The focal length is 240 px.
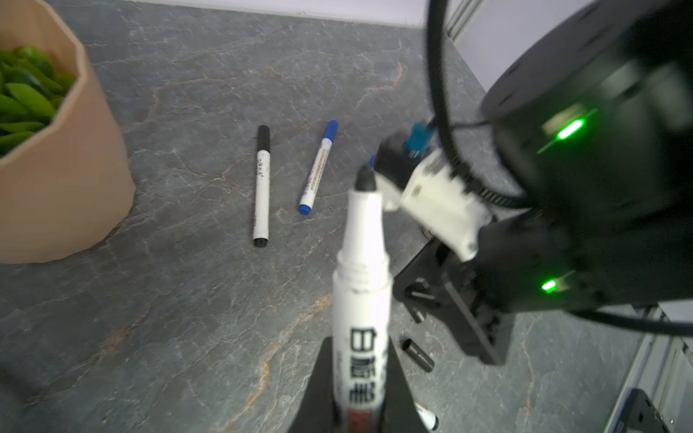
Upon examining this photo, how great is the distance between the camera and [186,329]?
200 millimetres

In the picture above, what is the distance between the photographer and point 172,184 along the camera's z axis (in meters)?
0.238

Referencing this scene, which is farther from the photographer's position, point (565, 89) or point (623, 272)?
point (623, 272)

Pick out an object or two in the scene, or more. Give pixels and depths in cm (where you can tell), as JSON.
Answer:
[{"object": "blue-capped pen", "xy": [318, 167], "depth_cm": 29.2}, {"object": "white pen", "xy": [362, 262]}, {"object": "black-capped pen", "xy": [261, 187], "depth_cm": 25.7}]

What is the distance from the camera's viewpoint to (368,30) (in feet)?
1.549

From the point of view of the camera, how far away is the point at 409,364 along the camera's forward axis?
0.256m

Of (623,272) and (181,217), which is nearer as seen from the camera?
(623,272)

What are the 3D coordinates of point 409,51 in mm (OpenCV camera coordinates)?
(120, -309, 500)

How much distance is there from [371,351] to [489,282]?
0.132 meters

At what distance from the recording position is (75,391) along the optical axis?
166mm

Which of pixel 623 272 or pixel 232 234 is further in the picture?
pixel 232 234

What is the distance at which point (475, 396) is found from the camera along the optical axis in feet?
0.885

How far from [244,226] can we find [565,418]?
440 millimetres

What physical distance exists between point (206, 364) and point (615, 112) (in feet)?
0.894

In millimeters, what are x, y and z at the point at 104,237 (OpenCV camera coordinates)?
(-202, 19, 199)

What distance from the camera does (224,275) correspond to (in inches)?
8.85

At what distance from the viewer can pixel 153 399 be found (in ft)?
0.584

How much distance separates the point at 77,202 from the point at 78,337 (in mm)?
97
